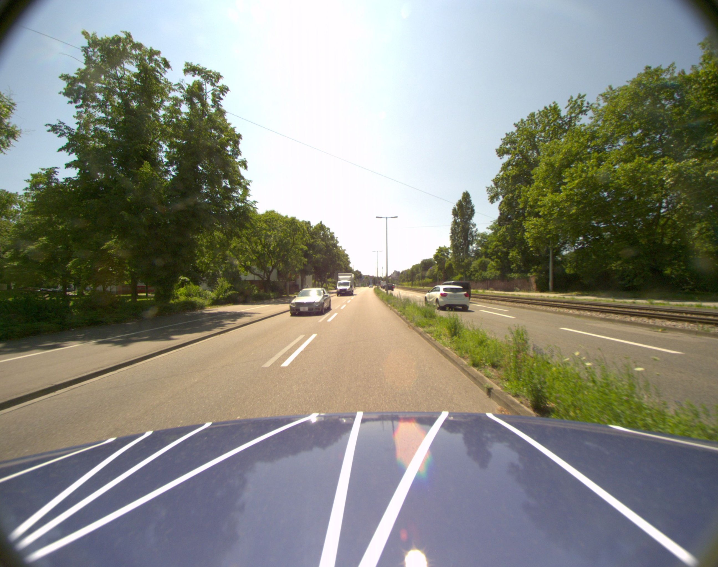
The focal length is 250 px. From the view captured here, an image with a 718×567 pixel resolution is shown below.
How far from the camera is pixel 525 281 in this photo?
3534cm

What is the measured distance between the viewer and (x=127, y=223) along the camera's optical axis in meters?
10.1

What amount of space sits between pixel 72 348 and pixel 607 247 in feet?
109

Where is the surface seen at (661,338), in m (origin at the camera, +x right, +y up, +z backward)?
(9.21, -1.59, -7.71)

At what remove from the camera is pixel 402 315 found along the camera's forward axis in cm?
1160

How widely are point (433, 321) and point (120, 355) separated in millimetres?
8958

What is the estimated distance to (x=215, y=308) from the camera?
1684cm

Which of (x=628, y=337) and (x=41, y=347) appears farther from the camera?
(x=628, y=337)

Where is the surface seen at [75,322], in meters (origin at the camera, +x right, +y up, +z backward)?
(-9.88, -1.25, -8.76)

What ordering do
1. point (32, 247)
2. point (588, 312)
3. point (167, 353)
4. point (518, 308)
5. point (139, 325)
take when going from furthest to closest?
1. point (32, 247)
2. point (518, 308)
3. point (588, 312)
4. point (139, 325)
5. point (167, 353)

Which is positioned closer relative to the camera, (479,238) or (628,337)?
(628,337)

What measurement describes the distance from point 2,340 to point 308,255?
3750cm

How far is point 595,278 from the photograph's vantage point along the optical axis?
31184 millimetres

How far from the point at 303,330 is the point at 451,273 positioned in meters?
68.7

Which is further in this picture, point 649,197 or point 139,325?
point 649,197

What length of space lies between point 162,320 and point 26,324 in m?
4.04

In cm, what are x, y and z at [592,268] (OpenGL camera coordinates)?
(2644, 205, -2870)

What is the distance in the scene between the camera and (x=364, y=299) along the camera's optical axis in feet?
83.9

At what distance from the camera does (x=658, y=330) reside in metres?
8.64

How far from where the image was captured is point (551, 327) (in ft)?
31.3

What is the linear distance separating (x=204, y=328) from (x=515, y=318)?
1342 centimetres

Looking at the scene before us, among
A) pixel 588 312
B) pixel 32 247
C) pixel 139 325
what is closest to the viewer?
pixel 139 325

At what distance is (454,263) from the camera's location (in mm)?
62908
